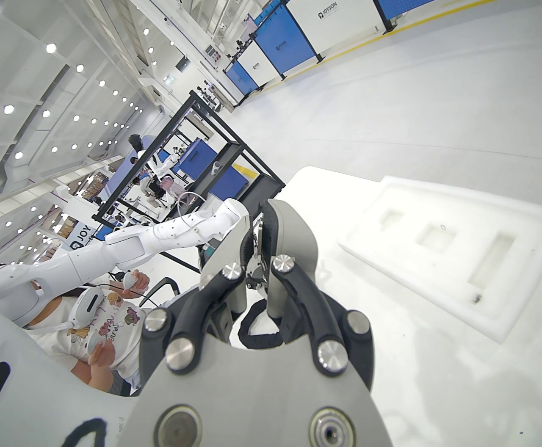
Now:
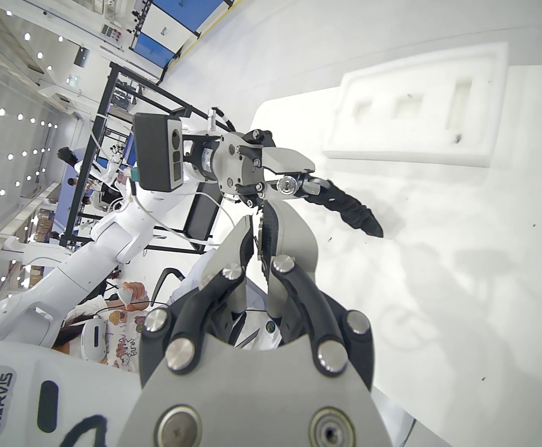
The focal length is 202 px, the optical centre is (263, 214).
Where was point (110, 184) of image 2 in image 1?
[160, 177]
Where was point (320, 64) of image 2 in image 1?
[381, 139]
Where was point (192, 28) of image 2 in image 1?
[280, 70]
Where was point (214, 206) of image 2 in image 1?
hidden
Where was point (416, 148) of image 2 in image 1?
[429, 287]
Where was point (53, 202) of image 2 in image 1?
[111, 170]
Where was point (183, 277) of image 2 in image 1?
[178, 292]
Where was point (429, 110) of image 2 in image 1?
[458, 251]
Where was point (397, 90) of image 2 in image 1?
[432, 214]
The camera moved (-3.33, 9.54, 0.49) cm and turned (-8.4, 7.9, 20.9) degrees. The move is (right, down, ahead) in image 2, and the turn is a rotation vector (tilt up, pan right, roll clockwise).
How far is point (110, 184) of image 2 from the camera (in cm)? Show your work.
Match in image 1: (160, 177)
Lens distortion: small
With the camera's turn undone = (160, 177) rotated by (8.4, -7.9, -20.9) degrees = (106, 191)
Shift in y = 191 - 184 = 7 px, too small to triangulate
Depth ≈ 256.7 cm
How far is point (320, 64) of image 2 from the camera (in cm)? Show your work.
Match in image 1: (381, 139)
Lens distortion: too large to triangulate
Depth ≈ 146.5 cm
